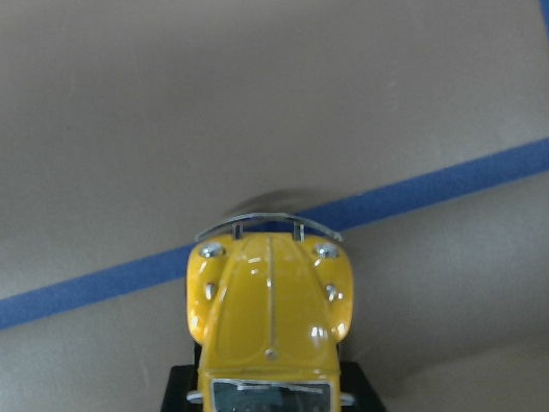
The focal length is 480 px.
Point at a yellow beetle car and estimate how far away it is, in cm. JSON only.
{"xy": [270, 293], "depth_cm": 12.9}
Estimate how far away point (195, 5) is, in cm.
15.9
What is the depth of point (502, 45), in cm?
15.3
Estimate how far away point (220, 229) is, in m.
0.163
